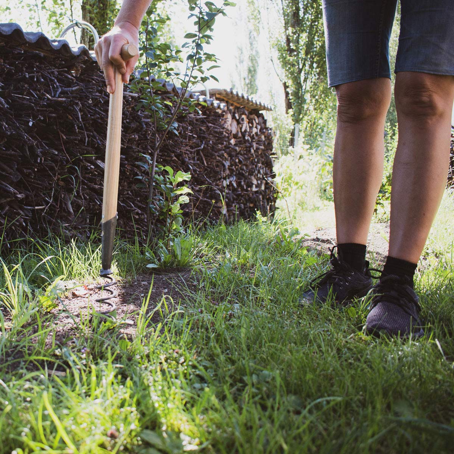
Give me the depth of the black sock at (400, 268).
(1) 1.9 meters
(2) 1.3 meters
-> 2
